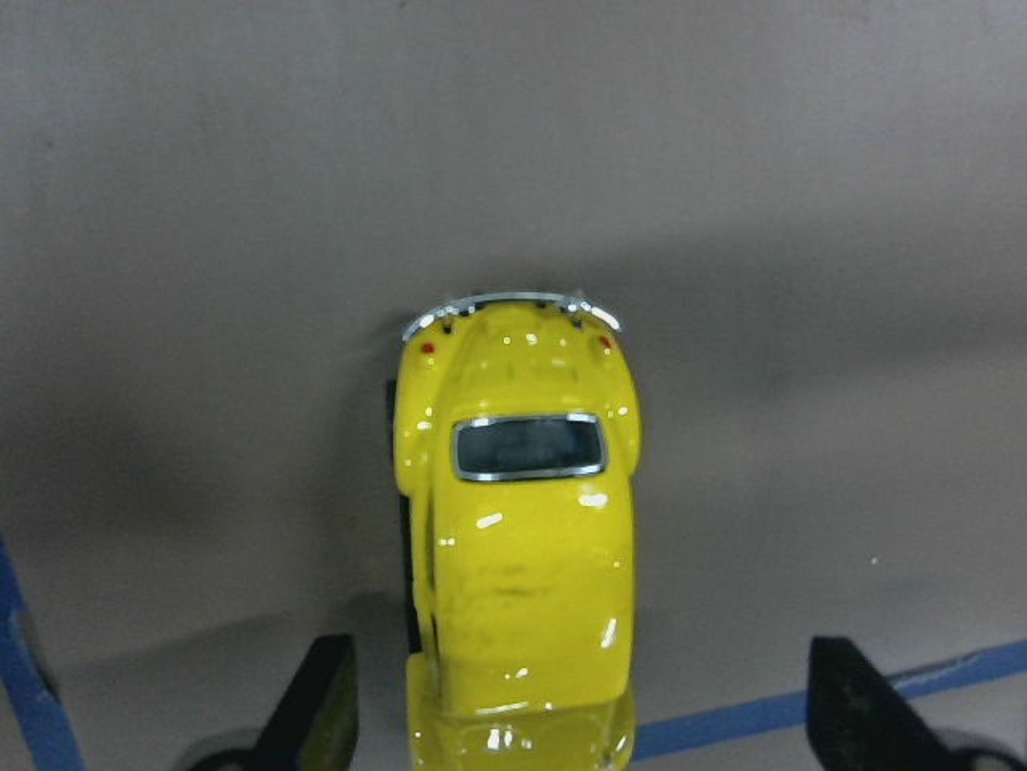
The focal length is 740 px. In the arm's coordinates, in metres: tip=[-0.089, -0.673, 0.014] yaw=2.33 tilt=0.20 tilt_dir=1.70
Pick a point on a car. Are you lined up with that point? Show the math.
Car: pixel (519, 429)
Going straight down, the gripper lands at: (575, 655)
Gap right in the picture: about -0.013 m
Gap up in the picture: about 0.056 m
Picture right, in the arm's axes = (cos(yaw), sin(yaw)) = (cos(2.33), sin(2.33)) = (-0.688, 0.725)
Picture up, in the arm's axes = (-sin(yaw), cos(yaw)) = (-0.725, -0.688)
Move = gap right * picture right + gap up * picture up = -0.013 * (-0.688, 0.725) + 0.056 * (-0.725, -0.688) = (-0.032, -0.048) m
Target = tip + move = (-0.089, -0.673) + (-0.032, -0.048) = (-0.121, -0.721) m
Distance to move = sqrt((-0.032)^2 + (-0.048)^2) = 0.058 m
Lined up (within 0.02 m)? 0.058 >= 0.02, so no
